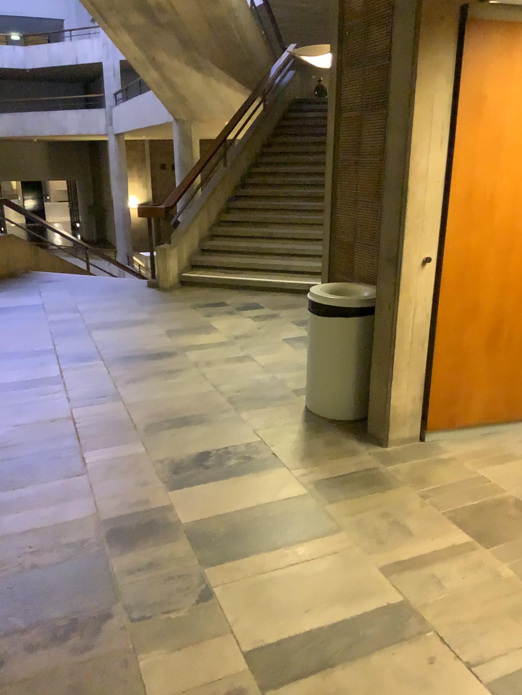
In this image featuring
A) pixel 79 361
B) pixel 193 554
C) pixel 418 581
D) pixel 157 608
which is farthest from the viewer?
pixel 79 361

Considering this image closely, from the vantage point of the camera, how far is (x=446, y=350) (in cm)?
299

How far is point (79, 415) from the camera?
11.1 ft

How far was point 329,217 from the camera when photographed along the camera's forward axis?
149 inches

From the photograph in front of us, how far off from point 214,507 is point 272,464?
0.46 meters

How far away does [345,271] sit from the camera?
149 inches

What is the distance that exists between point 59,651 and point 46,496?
0.92 m

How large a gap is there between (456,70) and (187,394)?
235 centimetres

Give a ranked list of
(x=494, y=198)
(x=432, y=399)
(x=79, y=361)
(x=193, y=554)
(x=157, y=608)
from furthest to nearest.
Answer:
1. (x=79, y=361)
2. (x=432, y=399)
3. (x=494, y=198)
4. (x=193, y=554)
5. (x=157, y=608)

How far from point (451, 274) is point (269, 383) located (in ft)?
4.93

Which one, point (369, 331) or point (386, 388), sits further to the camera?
point (369, 331)

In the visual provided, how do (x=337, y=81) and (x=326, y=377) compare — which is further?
(x=337, y=81)

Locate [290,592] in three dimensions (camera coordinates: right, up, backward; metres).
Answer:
(0.11, -0.88, -2.01)

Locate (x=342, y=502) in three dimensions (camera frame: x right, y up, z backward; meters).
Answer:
(0.37, -0.72, -2.56)

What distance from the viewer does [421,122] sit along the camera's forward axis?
262cm

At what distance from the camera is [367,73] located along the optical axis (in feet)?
11.1

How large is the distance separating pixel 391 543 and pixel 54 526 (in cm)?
137

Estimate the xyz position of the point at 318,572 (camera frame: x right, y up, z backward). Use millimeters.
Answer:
(213, -853, -2107)

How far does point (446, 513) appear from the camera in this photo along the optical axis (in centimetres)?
247

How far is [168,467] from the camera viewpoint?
2.83 meters

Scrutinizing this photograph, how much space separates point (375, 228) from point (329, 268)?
457mm

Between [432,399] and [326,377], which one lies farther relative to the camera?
[326,377]

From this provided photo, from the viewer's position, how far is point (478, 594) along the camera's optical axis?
6.57 feet
